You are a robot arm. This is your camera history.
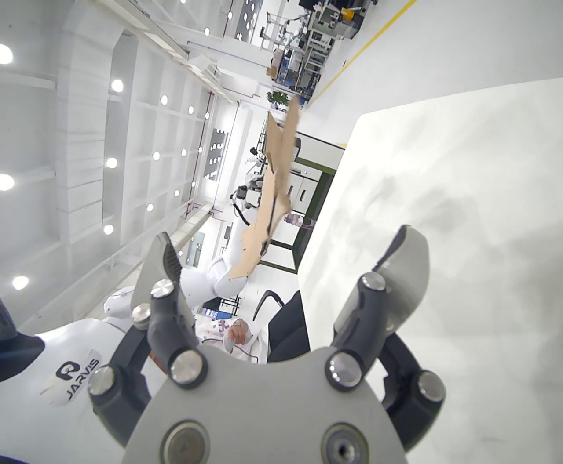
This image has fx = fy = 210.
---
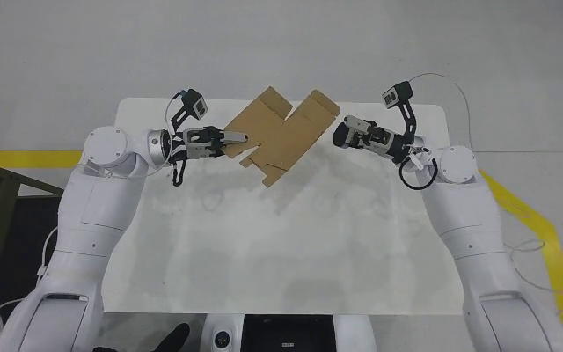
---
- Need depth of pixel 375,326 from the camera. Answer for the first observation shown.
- Approx. 0.066m
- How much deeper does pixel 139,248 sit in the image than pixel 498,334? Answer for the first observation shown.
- Approx. 5.466m
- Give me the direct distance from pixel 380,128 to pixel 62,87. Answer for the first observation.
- Approx. 4.880m
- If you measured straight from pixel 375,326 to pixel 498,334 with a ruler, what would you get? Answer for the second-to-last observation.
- Approx. 0.204m
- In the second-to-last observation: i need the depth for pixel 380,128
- Approx. 0.490m
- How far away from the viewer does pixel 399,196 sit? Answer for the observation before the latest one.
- Approx. 0.360m
